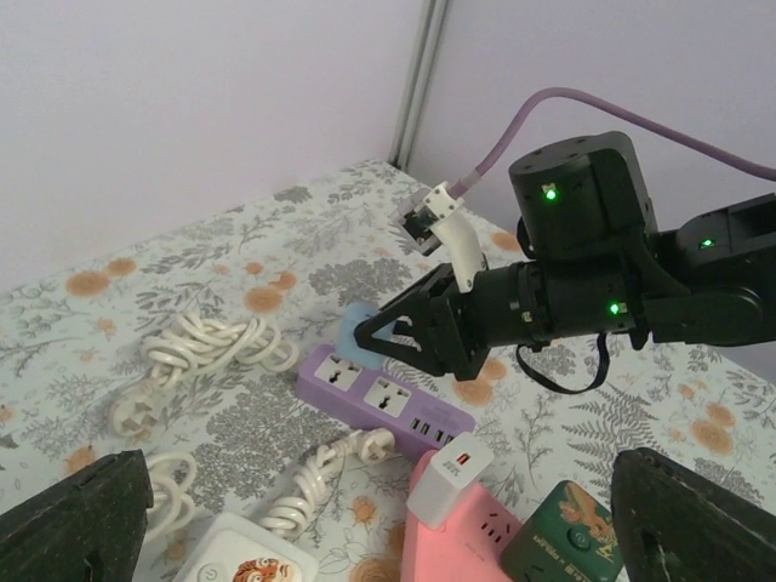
What length does the white charger near (462, 460) have? (in meters)
0.068
width of the white charger near (462, 460)? (in meters)
0.028
What's the distance to the light blue plug near (359, 312) from the camera position? (in meters)
0.445
How far is the white charger near (462, 460) from me, looking through this camera? (in meters)
0.359
